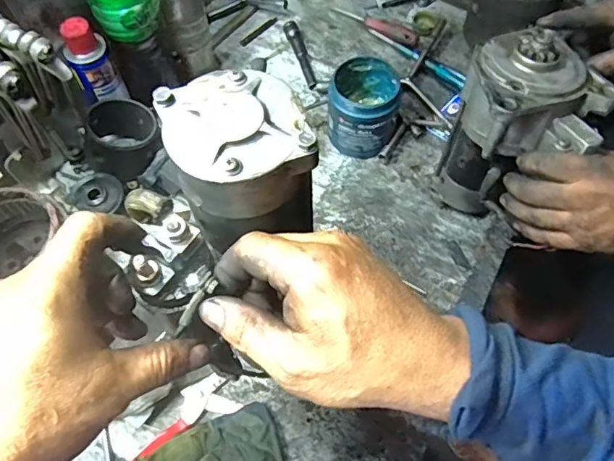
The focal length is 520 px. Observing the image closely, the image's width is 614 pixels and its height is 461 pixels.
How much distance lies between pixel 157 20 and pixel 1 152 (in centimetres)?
24.5

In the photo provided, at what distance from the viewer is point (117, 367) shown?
0.828 ft

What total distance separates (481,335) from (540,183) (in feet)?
0.879

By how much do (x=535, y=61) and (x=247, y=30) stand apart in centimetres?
49.6

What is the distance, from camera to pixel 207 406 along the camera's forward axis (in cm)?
55.5

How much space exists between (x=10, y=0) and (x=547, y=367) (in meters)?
0.590

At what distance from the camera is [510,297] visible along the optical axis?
1.511 meters

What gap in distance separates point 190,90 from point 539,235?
1.235ft

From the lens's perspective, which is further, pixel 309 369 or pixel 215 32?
pixel 215 32

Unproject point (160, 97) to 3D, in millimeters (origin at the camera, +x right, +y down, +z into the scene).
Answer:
(-83, -75, 291)

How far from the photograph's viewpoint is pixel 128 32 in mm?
613

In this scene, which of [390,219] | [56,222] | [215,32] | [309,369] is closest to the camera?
[309,369]

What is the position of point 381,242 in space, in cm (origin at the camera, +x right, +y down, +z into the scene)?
(9.4, 1.5, 64.6)

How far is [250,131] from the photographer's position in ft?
0.912

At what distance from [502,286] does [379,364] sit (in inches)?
54.19

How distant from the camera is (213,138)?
0.278 metres

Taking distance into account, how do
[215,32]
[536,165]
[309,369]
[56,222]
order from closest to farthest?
[309,369] < [536,165] < [56,222] < [215,32]

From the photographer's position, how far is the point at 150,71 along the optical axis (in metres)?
0.689

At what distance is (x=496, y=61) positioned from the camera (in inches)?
19.35

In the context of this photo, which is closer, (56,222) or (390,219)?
(56,222)

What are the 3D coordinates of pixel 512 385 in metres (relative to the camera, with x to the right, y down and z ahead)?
(0.104, 0.078, 0.260)

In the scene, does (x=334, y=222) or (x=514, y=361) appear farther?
(x=334, y=222)

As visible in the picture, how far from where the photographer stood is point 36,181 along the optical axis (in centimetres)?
67.9
